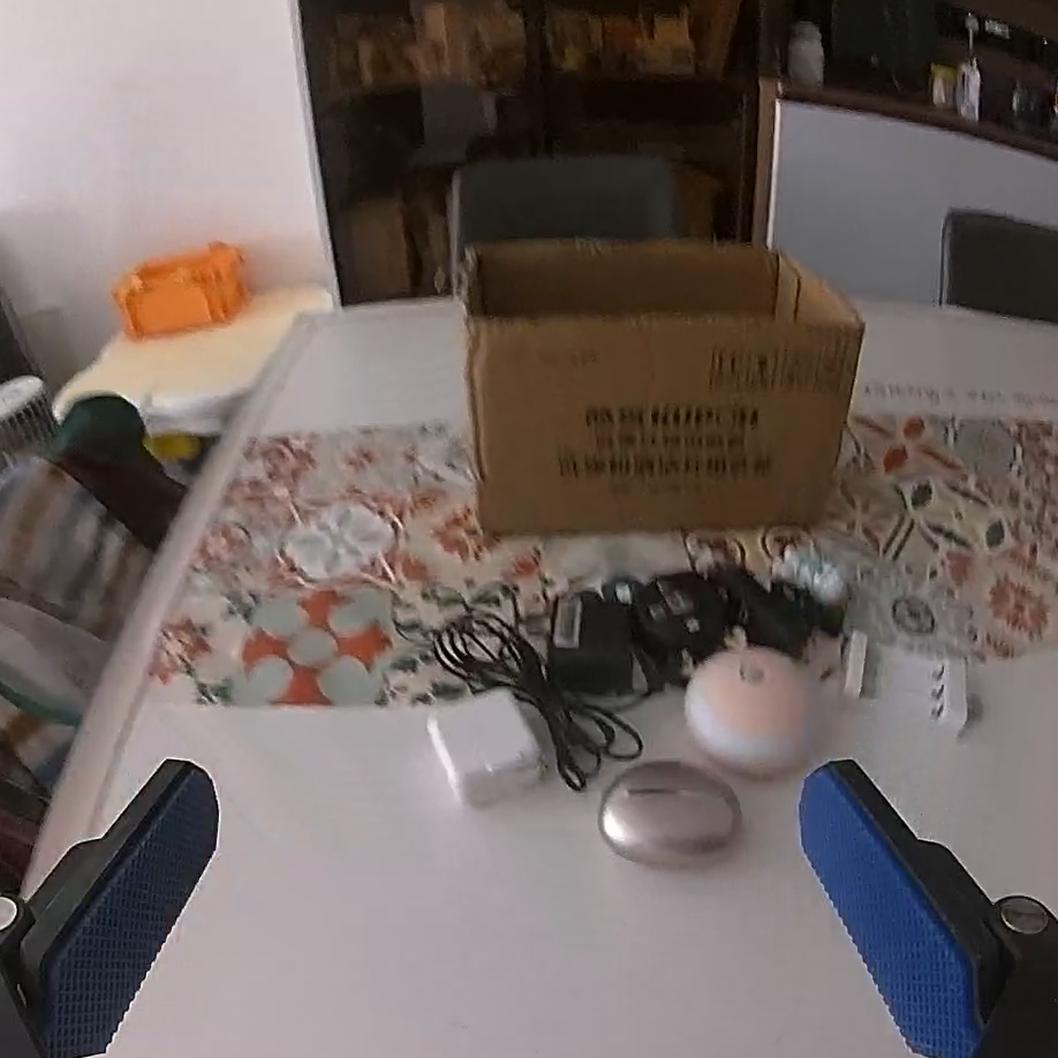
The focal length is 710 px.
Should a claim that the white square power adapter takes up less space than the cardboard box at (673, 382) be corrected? no
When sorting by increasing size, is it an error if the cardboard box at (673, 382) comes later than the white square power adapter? no
